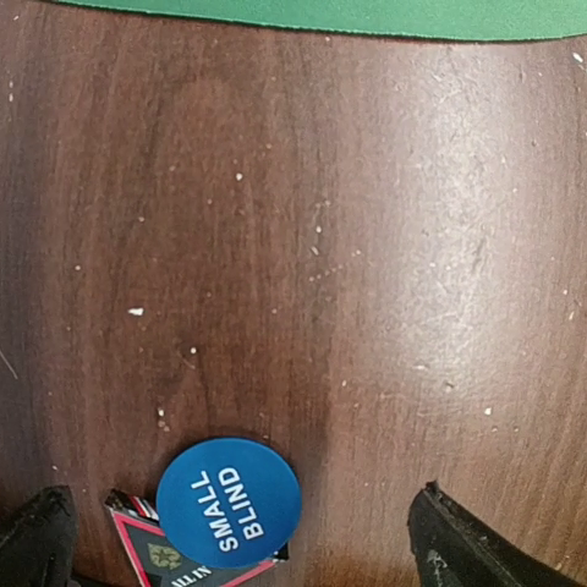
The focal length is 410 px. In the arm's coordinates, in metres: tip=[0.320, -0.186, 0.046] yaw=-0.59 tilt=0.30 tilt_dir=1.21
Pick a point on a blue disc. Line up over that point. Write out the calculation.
Blue disc: pixel (226, 502)
Where the gripper would land: (250, 453)
Error right in the picture: about -0.007 m
Error up in the picture: about -0.016 m
Picture right, in the arm's axes = (cos(yaw), sin(yaw)) = (cos(-0.59), sin(-0.59)) = (0.831, -0.556)
Picture up, in the arm's axes = (-sin(yaw), cos(yaw)) = (0.556, 0.831)
Move = error right * picture right + error up * picture up = -0.007 * (0.831, -0.556) + (-0.016) * (0.556, 0.831) = (-0.015, -0.009) m
Target = tip + move = (0.320, -0.186) + (-0.015, -0.009) = (0.305, -0.195) m
Length of the move = sqrt((-0.015)^2 + (-0.009)^2) = 0.017 m
Lined up before moving (within 0.02 m)? 0.017 < 0.02, so yes
